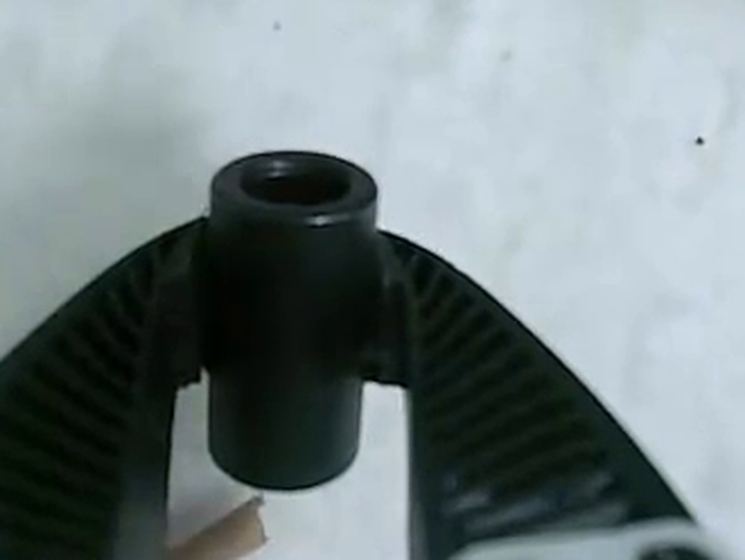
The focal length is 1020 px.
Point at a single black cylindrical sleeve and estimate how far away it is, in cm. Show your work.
Pixel: (290, 342)
Edge pixels: (293, 489), (298, 152)
Size in pixels = √((298 - 293)² + (489 - 152)²) = 337 px
Physical size ≈ 4.0 cm
Distance = focal length × physical size / size in pixels = 1020 × 4.0 / 337 = 12.1 cm
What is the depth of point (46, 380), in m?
0.10
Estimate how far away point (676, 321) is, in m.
0.15
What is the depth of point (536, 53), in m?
0.15
